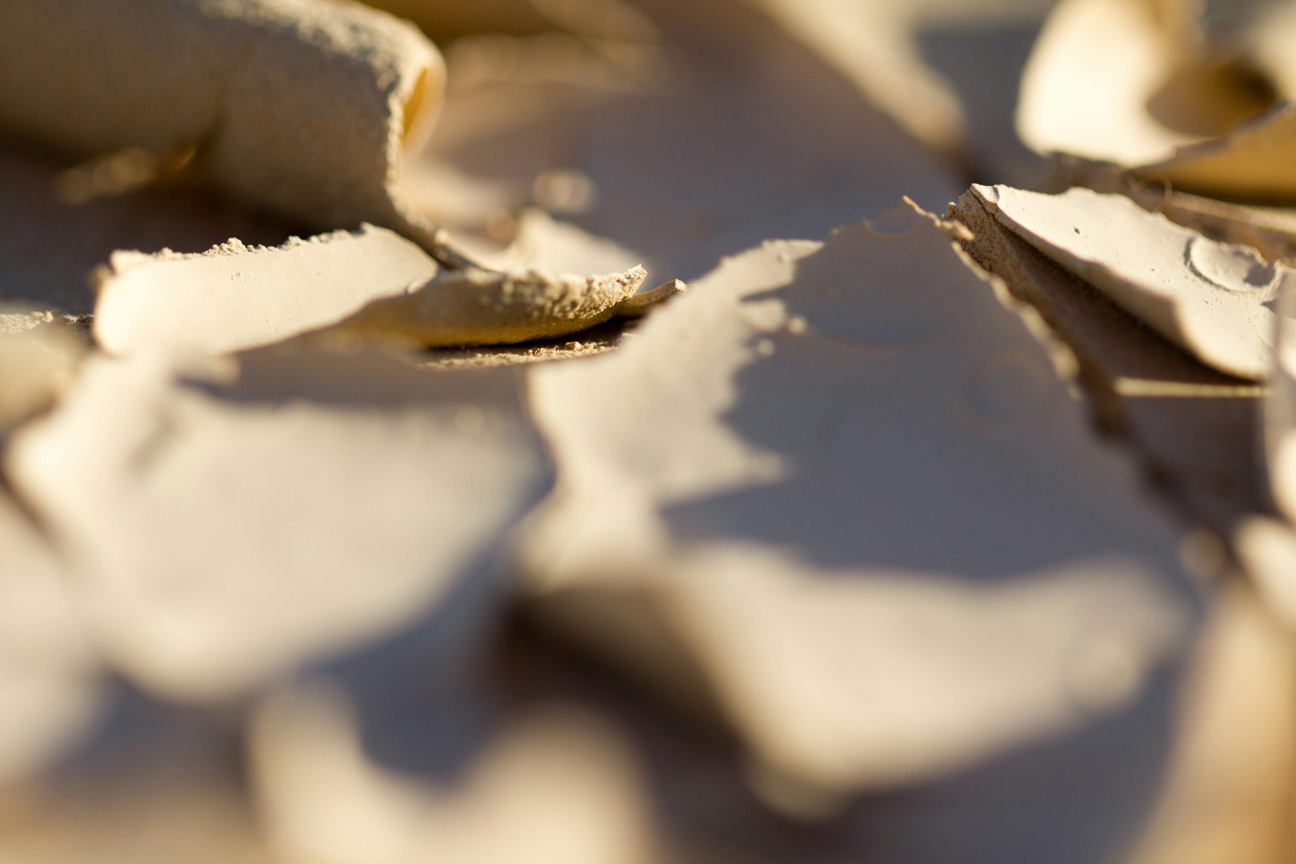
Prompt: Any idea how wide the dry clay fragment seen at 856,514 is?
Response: 45 mm or so.

